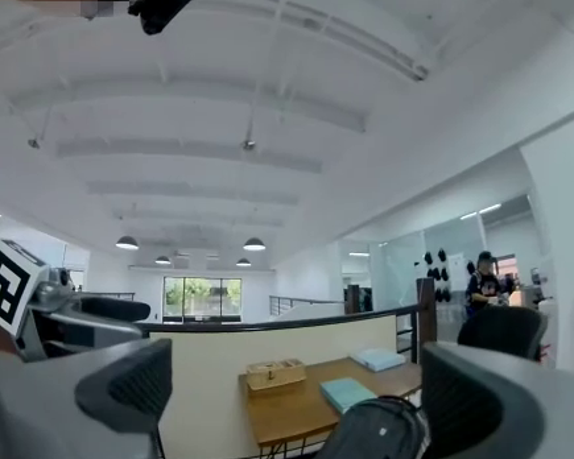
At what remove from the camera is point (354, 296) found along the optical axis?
3014mm

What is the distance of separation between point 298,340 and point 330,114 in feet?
9.394

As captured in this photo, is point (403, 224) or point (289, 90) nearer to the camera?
point (289, 90)

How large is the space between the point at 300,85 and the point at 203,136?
1835 mm

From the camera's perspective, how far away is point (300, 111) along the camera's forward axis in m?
2.513

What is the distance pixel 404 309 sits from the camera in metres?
1.596

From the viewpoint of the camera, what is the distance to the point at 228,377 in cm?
98.8

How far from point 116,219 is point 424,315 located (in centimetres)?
792.3

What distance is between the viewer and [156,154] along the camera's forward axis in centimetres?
312.5

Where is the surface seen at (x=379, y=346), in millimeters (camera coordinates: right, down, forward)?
(729, 917, 1330)

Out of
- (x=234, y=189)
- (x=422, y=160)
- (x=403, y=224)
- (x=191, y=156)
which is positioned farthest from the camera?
(x=234, y=189)

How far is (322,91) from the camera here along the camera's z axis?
235.3 cm

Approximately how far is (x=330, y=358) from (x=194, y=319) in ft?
18.326

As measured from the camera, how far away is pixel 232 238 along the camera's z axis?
6.671 metres

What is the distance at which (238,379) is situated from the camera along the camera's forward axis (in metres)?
0.995

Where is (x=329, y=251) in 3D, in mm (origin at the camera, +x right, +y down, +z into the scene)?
(946, 485, 4369)

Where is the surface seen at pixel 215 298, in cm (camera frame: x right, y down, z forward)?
(-221.3, 211.8, 574.2)

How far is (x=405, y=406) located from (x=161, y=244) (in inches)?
301.00

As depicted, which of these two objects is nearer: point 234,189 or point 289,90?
point 289,90

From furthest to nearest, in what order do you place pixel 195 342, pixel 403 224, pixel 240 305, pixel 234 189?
pixel 240 305 → pixel 234 189 → pixel 403 224 → pixel 195 342

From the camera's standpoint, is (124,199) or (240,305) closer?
(124,199)

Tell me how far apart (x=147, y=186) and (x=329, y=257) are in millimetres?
4616

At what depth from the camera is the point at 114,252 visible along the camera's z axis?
230.10 inches
